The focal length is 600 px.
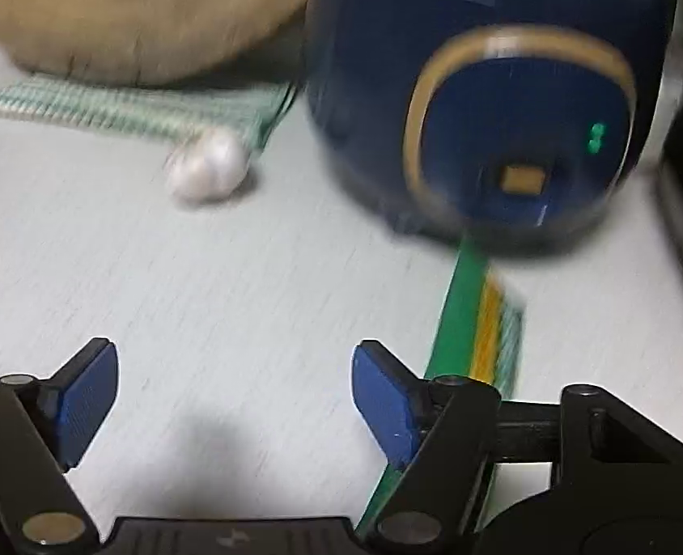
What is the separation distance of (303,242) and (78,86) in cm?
25.8

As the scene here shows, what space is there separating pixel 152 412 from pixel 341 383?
8.3cm

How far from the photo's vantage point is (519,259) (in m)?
0.351

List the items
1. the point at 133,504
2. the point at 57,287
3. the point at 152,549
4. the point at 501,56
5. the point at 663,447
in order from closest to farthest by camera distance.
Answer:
the point at 152,549 < the point at 663,447 < the point at 133,504 < the point at 501,56 < the point at 57,287

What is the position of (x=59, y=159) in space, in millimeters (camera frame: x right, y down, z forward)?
(-194, -80, 379)

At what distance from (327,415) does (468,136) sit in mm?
139

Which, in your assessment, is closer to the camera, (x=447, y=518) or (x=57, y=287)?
(x=447, y=518)

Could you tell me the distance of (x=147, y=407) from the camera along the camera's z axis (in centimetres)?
24.1

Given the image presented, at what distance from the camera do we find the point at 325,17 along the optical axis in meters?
0.304

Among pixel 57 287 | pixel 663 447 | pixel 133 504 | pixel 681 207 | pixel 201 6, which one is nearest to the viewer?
pixel 663 447

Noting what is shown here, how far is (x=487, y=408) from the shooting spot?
0.094 meters

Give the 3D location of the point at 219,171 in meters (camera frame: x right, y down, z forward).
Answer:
(-0.070, -0.061, 0.340)

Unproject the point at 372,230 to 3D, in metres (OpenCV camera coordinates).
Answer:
(0.019, -0.028, 0.357)

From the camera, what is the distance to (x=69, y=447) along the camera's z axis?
0.097 metres

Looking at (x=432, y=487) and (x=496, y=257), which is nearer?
(x=432, y=487)

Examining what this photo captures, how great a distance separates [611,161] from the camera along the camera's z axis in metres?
0.279

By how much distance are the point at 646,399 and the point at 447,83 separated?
184 mm

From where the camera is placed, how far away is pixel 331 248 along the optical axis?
34.0cm

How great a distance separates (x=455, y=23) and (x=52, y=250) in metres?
0.241

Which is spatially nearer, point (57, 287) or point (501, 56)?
point (501, 56)

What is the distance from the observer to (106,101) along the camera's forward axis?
0.423 m

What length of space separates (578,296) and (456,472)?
28.4cm

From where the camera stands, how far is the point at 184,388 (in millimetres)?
251
